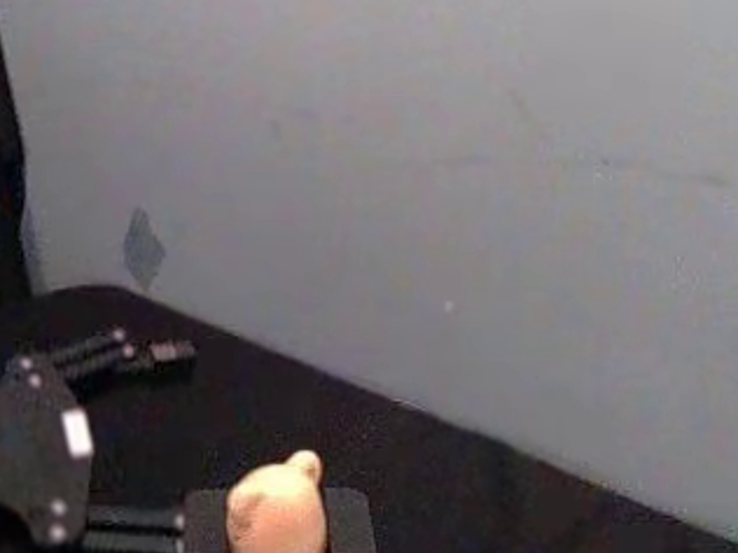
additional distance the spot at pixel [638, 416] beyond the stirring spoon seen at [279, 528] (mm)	360
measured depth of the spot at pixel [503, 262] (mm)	533
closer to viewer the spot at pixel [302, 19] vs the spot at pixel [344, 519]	spot at pixel [344, 519]
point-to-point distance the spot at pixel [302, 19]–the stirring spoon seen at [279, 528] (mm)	480
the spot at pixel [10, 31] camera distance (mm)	839
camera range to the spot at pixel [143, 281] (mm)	805
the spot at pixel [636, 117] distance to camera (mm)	455
